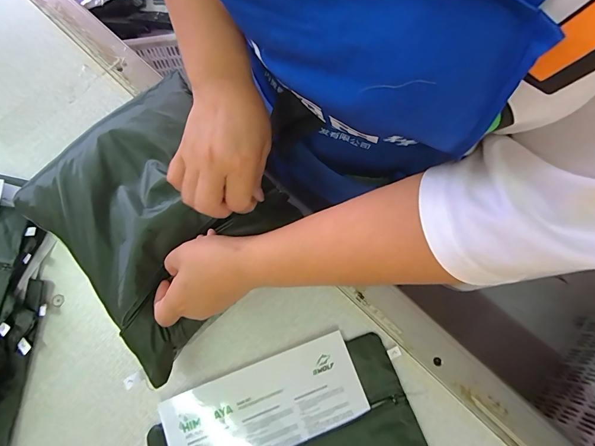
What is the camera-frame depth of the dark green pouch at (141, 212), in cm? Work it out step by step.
Edges: (49, 162), (197, 331)
Physical span across the line of sight ≈ 24.7 cm
Span in the image = √((197 - 49)² + (331 - 162)²) = 225 px
Focal length ≈ 330 px
Distance = focal length × physical span / span in the image = 330 × 24.7 / 225 = 36.2 cm
